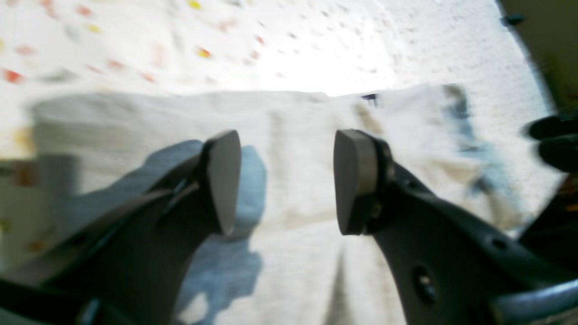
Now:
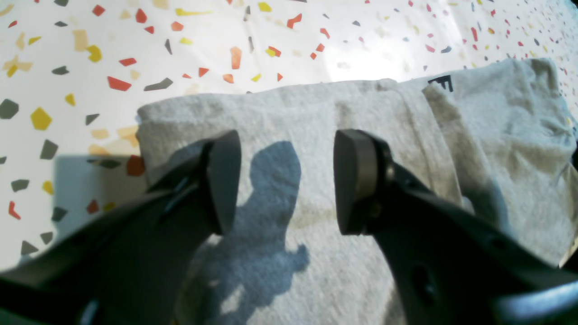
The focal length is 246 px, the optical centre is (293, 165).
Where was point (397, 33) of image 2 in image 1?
[330, 49]
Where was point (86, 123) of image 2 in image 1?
out of view
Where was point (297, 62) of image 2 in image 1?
[229, 67]
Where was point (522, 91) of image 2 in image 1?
[434, 113]
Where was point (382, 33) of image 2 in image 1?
[316, 47]
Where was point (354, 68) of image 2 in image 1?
[289, 79]
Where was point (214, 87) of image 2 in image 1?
[130, 85]
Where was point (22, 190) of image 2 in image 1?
out of view
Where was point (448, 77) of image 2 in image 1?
[374, 96]
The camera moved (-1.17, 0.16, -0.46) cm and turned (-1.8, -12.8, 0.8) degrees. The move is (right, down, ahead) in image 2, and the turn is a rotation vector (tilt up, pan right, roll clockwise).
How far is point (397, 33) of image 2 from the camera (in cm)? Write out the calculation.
Match in image 1: (330, 49)
Lens distortion: small
Corrected for the turn = (330, 49) rotated by (1.8, 12.8, -0.8) degrees = (388, 31)
Parallax in x = 388 - 397 = -9 px, too small to triangulate
Estimated depth ≈ 26.6 cm
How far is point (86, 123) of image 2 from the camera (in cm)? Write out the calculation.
Match in image 1: out of view, so can't triangulate
Estimated depth ≈ 15.6 cm
